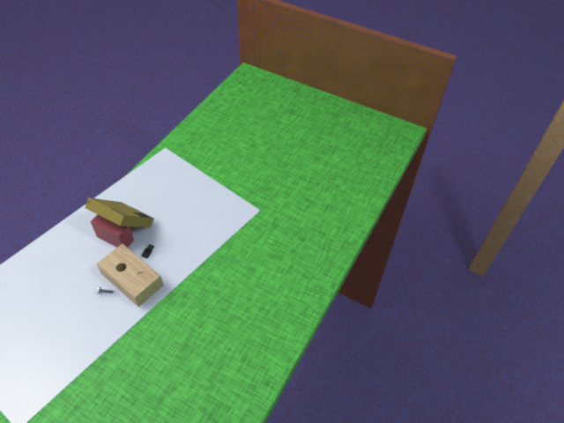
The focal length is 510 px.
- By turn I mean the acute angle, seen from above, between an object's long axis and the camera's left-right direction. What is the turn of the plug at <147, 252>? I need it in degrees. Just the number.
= 70
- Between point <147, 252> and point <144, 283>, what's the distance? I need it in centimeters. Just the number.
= 9
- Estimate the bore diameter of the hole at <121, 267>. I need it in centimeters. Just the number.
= 2
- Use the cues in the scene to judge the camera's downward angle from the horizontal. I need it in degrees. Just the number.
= 51
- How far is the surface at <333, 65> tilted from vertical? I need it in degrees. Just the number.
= 0
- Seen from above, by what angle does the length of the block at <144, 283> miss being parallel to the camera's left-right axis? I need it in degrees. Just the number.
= 40
